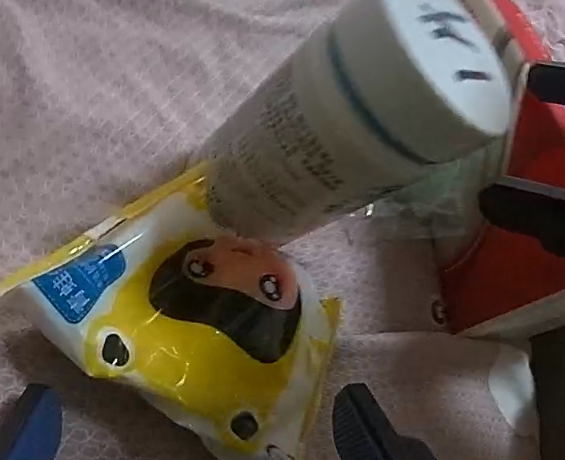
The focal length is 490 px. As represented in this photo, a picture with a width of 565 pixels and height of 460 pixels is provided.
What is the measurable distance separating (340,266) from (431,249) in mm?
65

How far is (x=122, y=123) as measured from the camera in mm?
164

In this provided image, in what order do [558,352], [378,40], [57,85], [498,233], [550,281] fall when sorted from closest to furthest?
[378,40], [57,85], [550,281], [498,233], [558,352]

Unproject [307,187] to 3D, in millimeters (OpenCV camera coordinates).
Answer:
(7, -11, 132)

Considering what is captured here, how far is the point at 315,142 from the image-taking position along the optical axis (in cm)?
12.1

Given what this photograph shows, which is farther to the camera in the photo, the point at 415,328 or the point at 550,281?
the point at 415,328

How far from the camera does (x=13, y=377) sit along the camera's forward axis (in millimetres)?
109

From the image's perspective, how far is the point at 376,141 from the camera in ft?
0.368

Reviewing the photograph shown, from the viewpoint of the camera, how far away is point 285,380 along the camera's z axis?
13.8 cm

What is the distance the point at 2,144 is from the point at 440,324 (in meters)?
0.197

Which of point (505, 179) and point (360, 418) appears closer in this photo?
point (360, 418)

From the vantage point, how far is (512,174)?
0.669 feet

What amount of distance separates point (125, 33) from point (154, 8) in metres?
0.024

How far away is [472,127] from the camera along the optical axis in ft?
0.333

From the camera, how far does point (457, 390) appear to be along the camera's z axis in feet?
0.670

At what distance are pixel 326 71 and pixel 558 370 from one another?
230 millimetres

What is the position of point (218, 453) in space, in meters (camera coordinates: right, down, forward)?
(-0.015, 0.058, 0.119)

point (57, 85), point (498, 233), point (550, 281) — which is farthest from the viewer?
point (498, 233)

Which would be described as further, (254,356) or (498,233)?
(498,233)

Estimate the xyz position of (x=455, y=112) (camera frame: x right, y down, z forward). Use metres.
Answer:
(0.038, -0.025, 0.099)

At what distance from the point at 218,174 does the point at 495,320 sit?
0.140 meters

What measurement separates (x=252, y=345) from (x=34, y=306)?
0.060 m

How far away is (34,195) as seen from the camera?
13.4 centimetres
